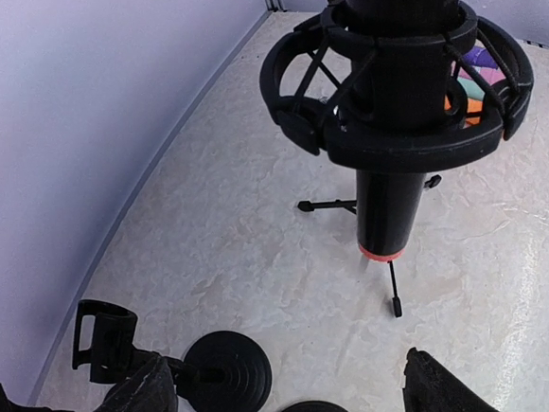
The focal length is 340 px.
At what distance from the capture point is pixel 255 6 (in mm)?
744

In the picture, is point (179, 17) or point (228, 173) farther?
point (179, 17)

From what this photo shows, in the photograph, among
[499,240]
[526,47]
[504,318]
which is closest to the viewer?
[504,318]

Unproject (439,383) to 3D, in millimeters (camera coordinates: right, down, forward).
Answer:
(41, 45, 69)

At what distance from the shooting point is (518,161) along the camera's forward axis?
0.391 m

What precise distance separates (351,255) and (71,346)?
447 millimetres

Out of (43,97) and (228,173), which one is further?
(228,173)

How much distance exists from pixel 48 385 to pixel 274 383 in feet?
1.269

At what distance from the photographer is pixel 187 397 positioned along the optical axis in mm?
343

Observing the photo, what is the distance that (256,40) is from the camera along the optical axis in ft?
2.287

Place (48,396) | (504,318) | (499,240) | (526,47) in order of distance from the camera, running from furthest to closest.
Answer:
(526,47) > (48,396) > (499,240) > (504,318)

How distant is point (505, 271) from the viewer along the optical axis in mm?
329

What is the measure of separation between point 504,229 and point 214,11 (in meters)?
0.674

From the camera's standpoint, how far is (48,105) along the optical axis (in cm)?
38.7

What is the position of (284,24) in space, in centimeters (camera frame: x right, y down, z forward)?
(2.1, -42.6, 70.7)

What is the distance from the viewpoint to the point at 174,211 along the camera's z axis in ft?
1.658

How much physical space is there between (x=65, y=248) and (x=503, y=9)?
0.988m

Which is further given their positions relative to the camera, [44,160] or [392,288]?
[44,160]

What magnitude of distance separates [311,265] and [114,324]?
10.61 inches

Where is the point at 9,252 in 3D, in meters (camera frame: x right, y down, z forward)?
(-0.383, 0.066, 0.376)

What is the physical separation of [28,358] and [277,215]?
48.4 cm

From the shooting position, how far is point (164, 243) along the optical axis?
480 mm

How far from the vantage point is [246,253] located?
438mm
